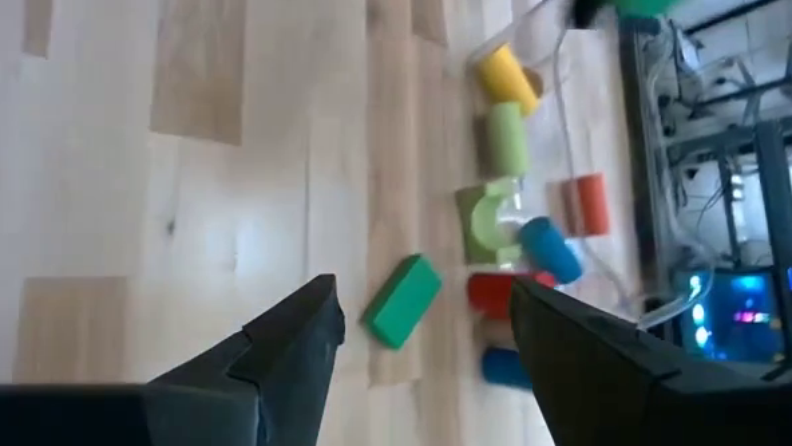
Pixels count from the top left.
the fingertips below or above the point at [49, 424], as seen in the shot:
above
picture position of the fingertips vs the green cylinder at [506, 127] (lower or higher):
lower
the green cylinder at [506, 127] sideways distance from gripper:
8.3 cm to the right
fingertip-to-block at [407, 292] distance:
18.1 cm
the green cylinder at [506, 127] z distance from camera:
35.6 cm
